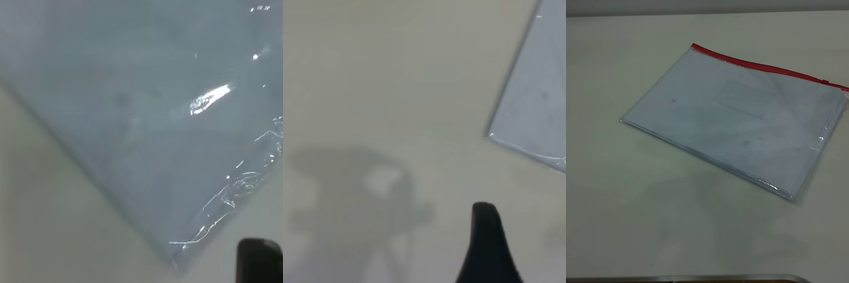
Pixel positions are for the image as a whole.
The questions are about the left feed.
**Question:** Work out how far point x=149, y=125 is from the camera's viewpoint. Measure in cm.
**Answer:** about 44.6 cm

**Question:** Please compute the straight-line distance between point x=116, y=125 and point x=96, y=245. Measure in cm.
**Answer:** about 8.3 cm

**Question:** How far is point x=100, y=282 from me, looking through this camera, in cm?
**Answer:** about 43.5 cm

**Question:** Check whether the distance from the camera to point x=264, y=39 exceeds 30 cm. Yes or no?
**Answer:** yes

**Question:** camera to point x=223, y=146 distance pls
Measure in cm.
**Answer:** about 42.7 cm

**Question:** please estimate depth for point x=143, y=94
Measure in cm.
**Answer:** about 45.2 cm

